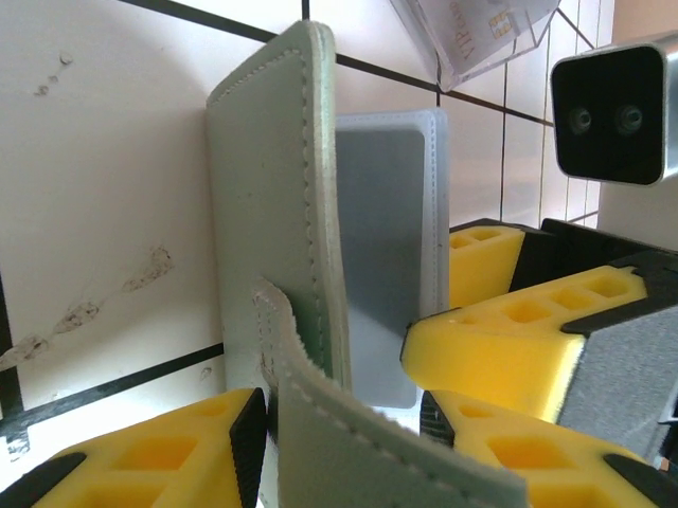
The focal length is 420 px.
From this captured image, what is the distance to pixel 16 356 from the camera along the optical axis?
0.094 metres

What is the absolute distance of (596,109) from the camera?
0.459 ft

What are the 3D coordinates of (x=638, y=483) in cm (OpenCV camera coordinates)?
(4.0, 3.0, 5.6)

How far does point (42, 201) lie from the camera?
95 millimetres

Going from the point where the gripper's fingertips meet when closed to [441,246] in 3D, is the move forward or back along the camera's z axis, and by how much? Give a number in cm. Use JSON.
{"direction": "forward", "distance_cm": 2.2}

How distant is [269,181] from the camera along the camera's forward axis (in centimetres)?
9.1

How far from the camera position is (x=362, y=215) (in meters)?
0.118

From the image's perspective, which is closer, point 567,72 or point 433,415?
point 433,415

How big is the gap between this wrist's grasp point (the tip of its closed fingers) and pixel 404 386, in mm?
39

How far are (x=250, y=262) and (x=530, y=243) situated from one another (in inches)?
4.15

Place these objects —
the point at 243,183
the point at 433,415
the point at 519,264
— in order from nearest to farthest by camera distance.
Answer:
the point at 433,415 → the point at 243,183 → the point at 519,264

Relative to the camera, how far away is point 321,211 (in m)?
0.078

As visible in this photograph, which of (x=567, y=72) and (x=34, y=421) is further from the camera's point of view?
(x=567, y=72)

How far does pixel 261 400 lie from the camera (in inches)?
3.54

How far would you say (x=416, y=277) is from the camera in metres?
0.118

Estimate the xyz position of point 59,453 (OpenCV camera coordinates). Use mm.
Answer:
(-43, 30, 64)

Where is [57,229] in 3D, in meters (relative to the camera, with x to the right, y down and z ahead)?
(-0.066, -0.006, 0.098)

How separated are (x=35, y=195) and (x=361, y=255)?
3.17 inches

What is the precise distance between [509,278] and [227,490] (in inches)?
4.92

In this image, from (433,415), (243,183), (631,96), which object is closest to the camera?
(433,415)

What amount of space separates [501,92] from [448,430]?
28.0 cm

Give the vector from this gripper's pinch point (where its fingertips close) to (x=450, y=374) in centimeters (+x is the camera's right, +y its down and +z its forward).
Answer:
(2.7, -0.5, 1.1)

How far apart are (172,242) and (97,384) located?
42 millimetres

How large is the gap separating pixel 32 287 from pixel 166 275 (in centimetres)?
3.2

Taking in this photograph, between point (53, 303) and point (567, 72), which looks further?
point (567, 72)

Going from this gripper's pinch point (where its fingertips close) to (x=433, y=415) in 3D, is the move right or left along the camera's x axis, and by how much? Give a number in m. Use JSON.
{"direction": "right", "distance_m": 0.018}

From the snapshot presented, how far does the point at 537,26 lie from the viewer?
20.1 cm
